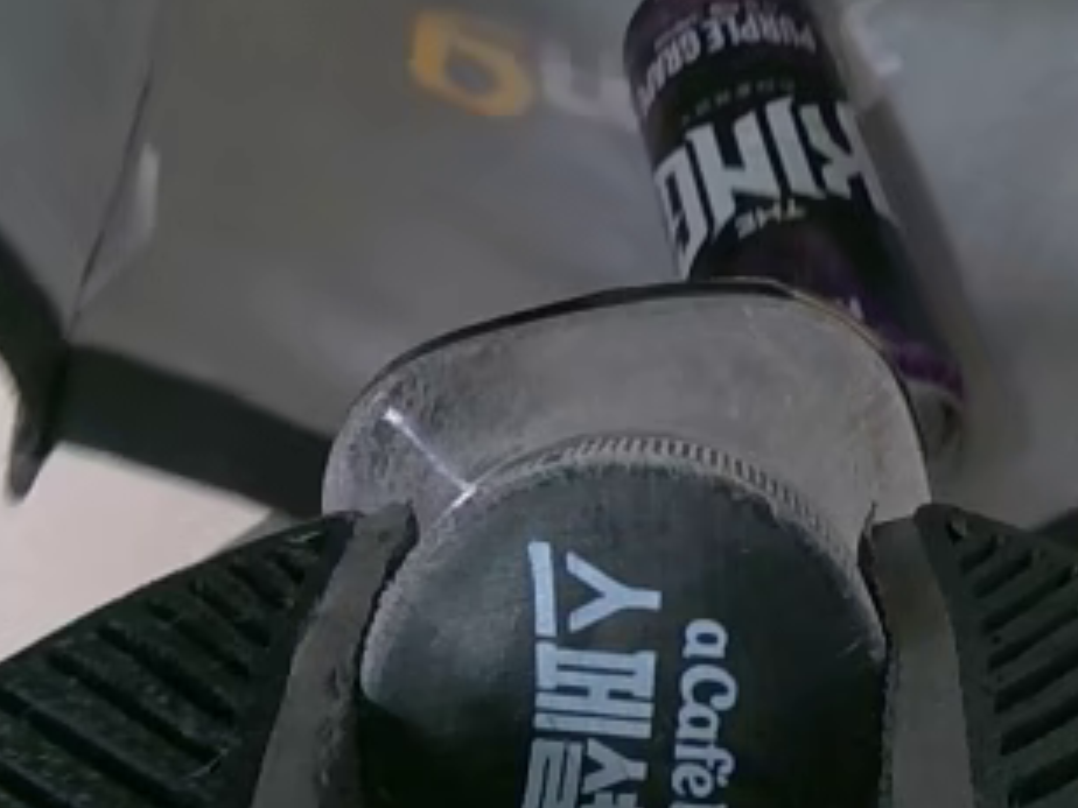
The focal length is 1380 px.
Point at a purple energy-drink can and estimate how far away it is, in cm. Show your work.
Pixel: (764, 173)
Opposite edges: (679, 263), (881, 184)
Size in pixels = √((881 - 679)² + (263 - 184)²) = 217 px
True size ≈ 5.2 cm
Distance from the camera = focal length · true size / size in pixels = 1380 · 5.2 / 217 = 33.1 cm
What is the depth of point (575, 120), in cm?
39.4
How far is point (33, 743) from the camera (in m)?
0.085
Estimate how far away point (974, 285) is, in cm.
34.6
